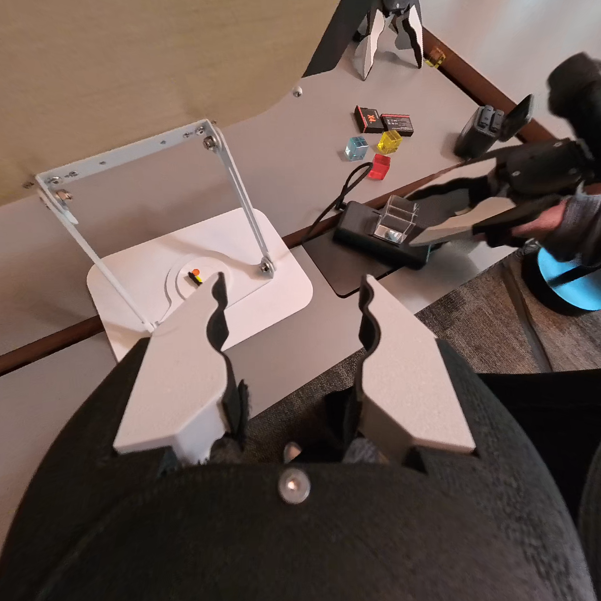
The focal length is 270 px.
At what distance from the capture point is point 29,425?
9.42 inches

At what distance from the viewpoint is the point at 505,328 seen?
120.4 centimetres

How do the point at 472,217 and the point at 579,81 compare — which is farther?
the point at 472,217

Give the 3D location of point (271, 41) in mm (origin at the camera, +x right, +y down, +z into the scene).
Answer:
(-21, -190, 198)

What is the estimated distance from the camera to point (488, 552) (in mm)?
43

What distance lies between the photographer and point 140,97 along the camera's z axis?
17.8cm

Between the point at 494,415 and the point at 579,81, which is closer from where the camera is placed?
the point at 494,415

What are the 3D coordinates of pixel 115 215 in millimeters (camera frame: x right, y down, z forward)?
(-236, -108, 339)

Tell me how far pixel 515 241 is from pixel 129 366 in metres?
0.408

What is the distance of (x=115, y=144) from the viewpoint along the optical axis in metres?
0.205

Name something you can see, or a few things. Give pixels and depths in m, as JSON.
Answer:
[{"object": "table", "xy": [288, 163], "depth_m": 0.423}]

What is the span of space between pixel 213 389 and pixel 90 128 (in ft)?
0.691

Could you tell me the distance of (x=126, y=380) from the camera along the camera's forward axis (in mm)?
74

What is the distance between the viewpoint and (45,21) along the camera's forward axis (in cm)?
11.6

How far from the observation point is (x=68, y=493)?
0.167 feet

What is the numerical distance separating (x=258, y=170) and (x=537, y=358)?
4.583 ft

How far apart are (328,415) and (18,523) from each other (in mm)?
980

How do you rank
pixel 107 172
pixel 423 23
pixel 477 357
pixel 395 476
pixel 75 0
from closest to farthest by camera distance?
pixel 395 476 → pixel 75 0 → pixel 107 172 → pixel 423 23 → pixel 477 357
